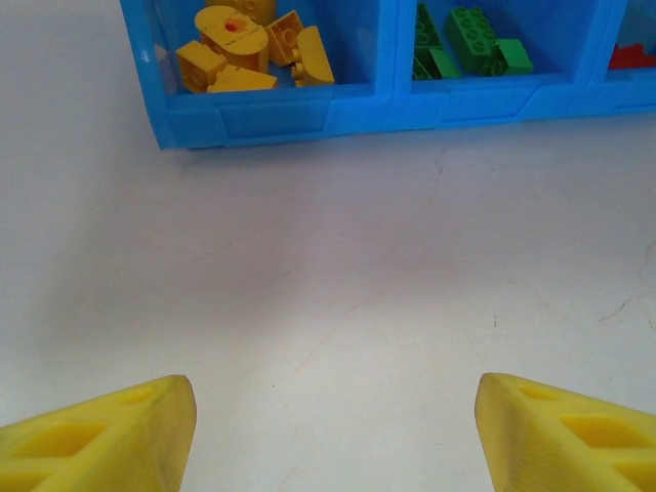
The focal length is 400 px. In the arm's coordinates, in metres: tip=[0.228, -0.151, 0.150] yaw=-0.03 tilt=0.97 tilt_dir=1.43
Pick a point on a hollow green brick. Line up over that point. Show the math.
Hollow green brick: pixel (469, 35)
Going straight down, the gripper lands at: (297, 439)
Error right in the image ≈ 0.139 m
Error up in the image ≈ 0.316 m
Image right, in the arm's axes = (cos(yaw), sin(yaw)) = (cos(-0.03), sin(-0.03)) = (1.000, -0.030)
Image up, in the arm's axes = (-sin(yaw), cos(yaw)) = (0.030, 1.000)
Move = error right × image right + error up × image up = 0.139 × (1.000, -0.030) + 0.316 × (0.030, 1.000) = (0.148, 0.312) m
Target = tip + move = (0.228, -0.151) + (0.148, 0.312) = (0.376, 0.161) m
Distance to move = √(0.148² + 0.312²) = 0.345 m
Lined up to begin with (within 0.02 m)? 0.345 ≥ 0.02, so no
